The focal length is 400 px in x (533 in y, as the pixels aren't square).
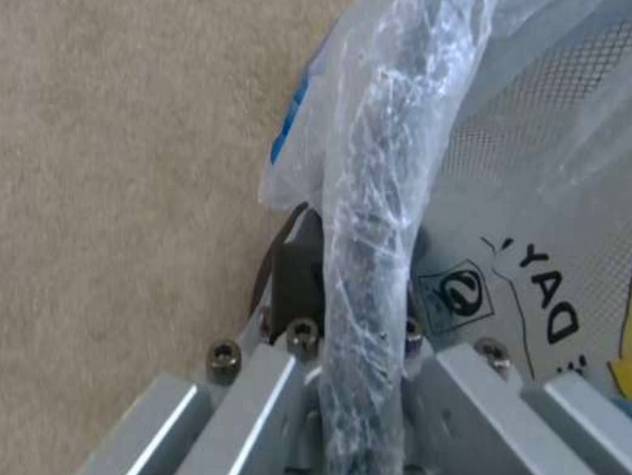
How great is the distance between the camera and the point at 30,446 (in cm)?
29.2

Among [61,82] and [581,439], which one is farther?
[61,82]

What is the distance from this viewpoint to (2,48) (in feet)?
1.044

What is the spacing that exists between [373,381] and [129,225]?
30.3 centimetres

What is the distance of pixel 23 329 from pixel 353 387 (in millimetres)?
318

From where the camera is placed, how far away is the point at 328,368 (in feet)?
0.329

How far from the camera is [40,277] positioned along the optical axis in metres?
0.309

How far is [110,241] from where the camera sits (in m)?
0.333

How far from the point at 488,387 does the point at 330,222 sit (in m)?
0.045

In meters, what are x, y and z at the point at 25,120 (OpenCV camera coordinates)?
(-0.248, -0.075, 0.319)

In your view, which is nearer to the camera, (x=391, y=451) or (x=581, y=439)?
(x=581, y=439)

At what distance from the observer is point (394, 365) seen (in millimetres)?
100

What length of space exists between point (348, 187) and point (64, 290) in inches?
12.23

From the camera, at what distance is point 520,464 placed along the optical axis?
0.231 ft

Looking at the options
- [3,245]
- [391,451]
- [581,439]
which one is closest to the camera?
[581,439]

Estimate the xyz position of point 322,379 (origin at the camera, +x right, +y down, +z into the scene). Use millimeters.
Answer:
(1, 27, 100)

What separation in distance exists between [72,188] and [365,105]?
32.0 cm

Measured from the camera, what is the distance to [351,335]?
0.100 meters

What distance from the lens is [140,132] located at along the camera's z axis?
354 mm

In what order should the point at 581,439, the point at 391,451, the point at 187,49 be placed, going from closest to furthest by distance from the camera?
the point at 581,439 < the point at 391,451 < the point at 187,49

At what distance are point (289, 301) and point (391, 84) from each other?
2.19 inches

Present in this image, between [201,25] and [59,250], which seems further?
[201,25]

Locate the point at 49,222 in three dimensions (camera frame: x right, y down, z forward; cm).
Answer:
(-22.5, -1.0, 31.7)
